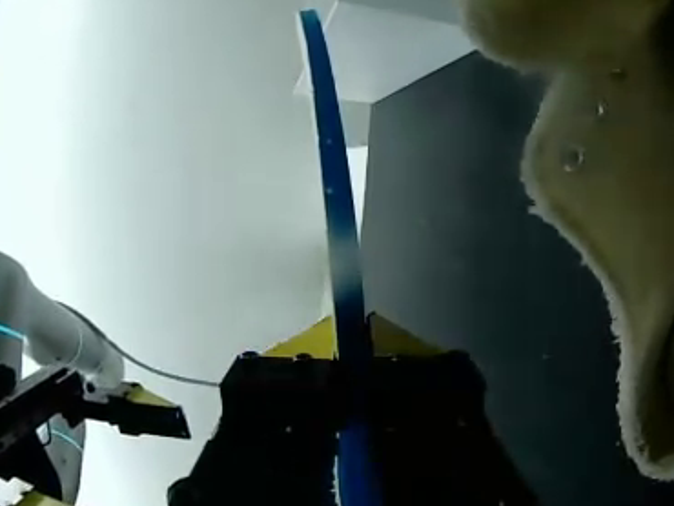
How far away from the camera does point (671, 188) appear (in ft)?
0.314

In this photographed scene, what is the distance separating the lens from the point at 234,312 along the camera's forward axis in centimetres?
152.5

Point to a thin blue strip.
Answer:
[337, 222]

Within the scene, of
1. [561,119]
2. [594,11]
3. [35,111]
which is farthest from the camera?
[35,111]

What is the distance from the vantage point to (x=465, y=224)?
334 millimetres

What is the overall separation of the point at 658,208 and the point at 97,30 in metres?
1.674

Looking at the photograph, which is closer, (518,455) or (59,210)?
(518,455)

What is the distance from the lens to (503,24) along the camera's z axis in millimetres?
78

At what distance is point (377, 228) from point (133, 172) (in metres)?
1.118

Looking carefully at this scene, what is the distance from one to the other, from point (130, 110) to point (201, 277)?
70.3 cm

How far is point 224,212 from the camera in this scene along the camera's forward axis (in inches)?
55.61

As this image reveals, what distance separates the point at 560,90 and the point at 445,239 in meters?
0.280

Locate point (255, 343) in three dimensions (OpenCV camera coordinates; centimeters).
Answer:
(-34.2, 39.0, 158.5)

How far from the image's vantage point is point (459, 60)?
12.85 inches

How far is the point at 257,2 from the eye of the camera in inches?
47.41

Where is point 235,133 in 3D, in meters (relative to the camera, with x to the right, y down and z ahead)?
(-0.382, -0.434, 1.350)

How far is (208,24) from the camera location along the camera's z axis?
119.6 centimetres

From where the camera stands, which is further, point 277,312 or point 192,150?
point 277,312
